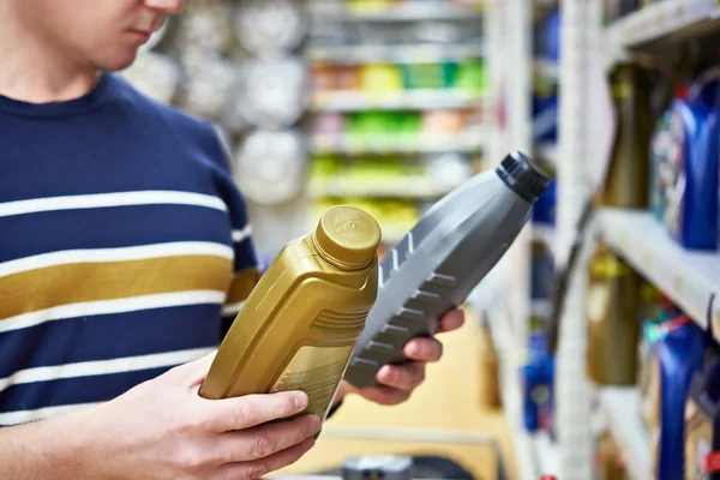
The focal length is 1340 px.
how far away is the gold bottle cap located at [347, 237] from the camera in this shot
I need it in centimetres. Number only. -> 97.1
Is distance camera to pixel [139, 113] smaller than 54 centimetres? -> no
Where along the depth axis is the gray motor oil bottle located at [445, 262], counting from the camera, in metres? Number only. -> 1.155
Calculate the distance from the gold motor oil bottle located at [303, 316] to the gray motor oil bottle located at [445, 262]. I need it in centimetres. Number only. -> 20.9
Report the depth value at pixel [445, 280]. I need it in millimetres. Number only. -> 1167
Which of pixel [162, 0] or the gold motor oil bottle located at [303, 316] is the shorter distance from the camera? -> gold motor oil bottle located at [303, 316]
